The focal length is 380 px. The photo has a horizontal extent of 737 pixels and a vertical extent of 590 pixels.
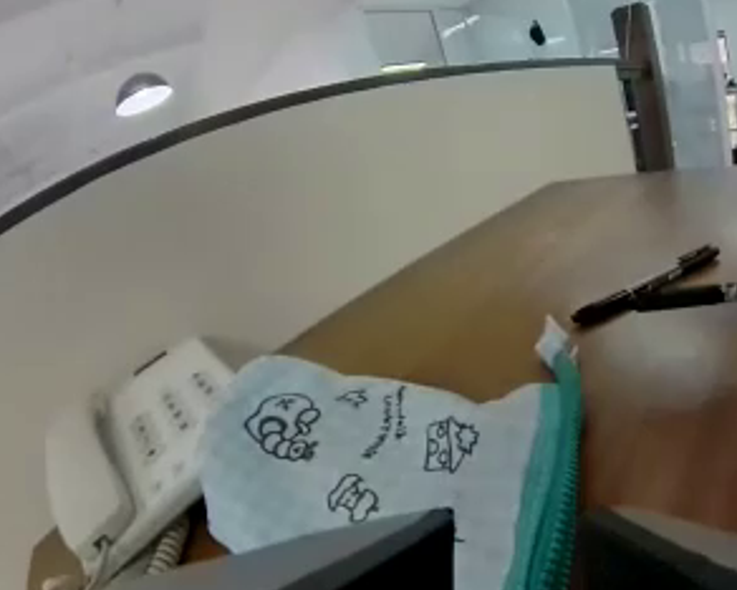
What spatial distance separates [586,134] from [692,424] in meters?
0.920

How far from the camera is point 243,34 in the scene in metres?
3.838

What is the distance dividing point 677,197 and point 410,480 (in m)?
0.499

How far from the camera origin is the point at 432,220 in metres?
0.585

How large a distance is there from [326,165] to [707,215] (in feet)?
1.525

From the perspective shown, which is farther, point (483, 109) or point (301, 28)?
point (301, 28)

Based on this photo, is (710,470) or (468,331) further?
(468,331)

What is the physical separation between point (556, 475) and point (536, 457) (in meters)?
0.012

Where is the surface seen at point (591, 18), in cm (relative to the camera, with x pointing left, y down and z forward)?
(-183.0, -274.0, 279.2)

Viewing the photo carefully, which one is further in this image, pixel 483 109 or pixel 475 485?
pixel 483 109

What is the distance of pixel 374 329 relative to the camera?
40.3 centimetres

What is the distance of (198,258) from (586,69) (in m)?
0.979

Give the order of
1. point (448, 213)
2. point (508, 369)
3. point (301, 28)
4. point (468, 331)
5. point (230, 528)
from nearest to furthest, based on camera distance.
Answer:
point (230, 528) < point (508, 369) < point (468, 331) < point (448, 213) < point (301, 28)

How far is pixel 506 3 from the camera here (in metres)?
3.434

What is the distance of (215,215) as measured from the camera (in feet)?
1.438

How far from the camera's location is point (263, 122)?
458 mm

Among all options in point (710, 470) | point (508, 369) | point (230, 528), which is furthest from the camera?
point (508, 369)

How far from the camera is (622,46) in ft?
4.123

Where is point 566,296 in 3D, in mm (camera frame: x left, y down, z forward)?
(-160, -1, 285)

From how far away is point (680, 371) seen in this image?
0.500 feet

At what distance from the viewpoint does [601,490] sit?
0.125 meters

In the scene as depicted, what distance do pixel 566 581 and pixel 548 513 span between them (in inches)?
0.99

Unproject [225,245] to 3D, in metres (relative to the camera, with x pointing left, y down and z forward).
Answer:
(0.157, -0.053, 0.445)
